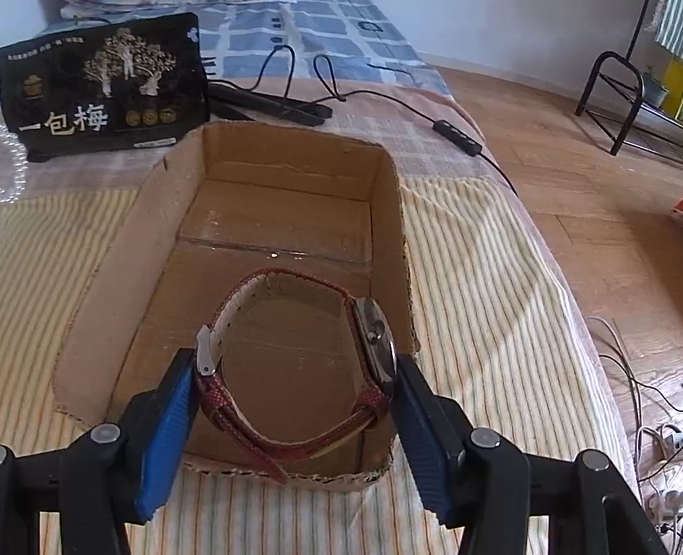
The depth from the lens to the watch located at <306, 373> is 24.5 cm.
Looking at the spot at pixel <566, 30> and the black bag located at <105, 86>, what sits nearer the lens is the black bag located at <105, 86>.
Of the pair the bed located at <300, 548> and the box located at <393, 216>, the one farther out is the box.
